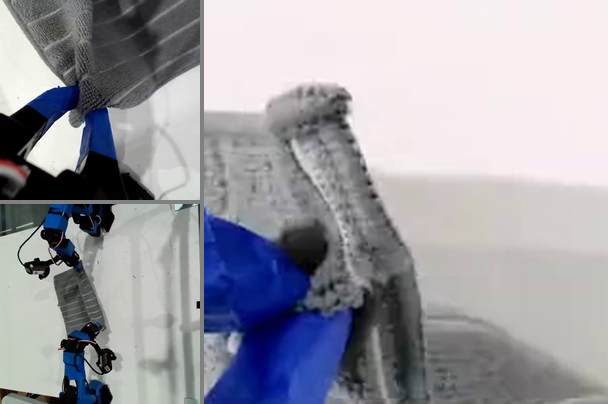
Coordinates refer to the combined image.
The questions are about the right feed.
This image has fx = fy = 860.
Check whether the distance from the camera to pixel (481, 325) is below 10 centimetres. no
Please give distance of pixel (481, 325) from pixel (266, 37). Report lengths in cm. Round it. Roughly 12 centimetres in a straight line.
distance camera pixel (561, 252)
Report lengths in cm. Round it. Roughly 22 centimetres from the viewpoint.
